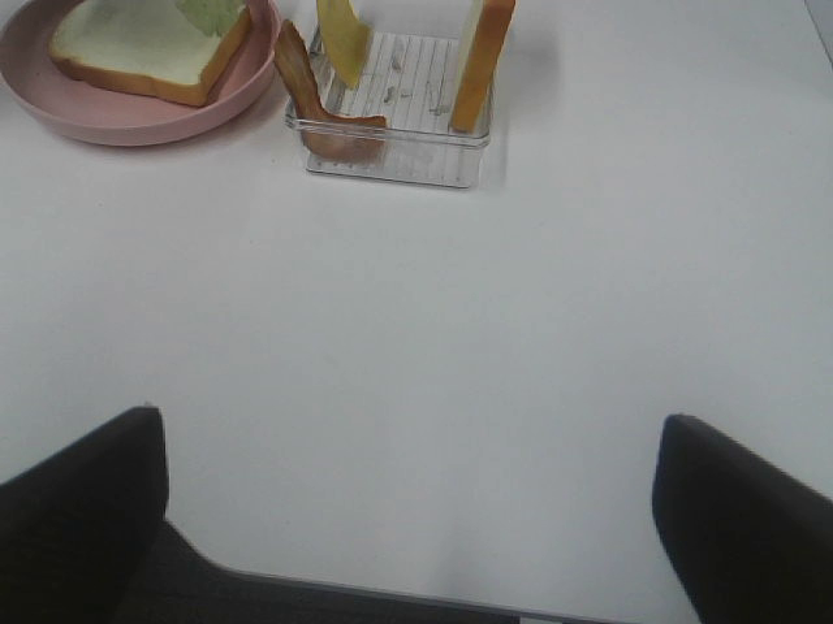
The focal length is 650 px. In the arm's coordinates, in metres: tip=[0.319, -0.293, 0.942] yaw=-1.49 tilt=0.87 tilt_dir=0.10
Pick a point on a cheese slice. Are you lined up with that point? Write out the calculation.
Cheese slice: pixel (345, 38)
Where the gripper would land if lowered straight down: (417, 575)
Offset right in the picture ≈ -0.053 m
Offset up in the picture ≈ 0.381 m
Picture right, in the arm's axes = (cos(yaw), sin(yaw)) = (cos(-1.49), sin(-1.49)) = (0.081, -0.997)
Picture up, in the arm's axes = (-sin(yaw), cos(yaw)) = (0.997, 0.081)
Move = offset right × picture right + offset up × picture up = -0.053 × (0.081, -0.997) + 0.381 × (0.997, 0.081) = (0.376, 0.084) m
New position = tip + move = (0.319, -0.293) + (0.376, 0.084) = (0.695, -0.209) m
Distance to move = √(0.376² + 0.084²) = 0.385 m
Lined up (within 0.02 m)? 0.385 ≥ 0.02, so no
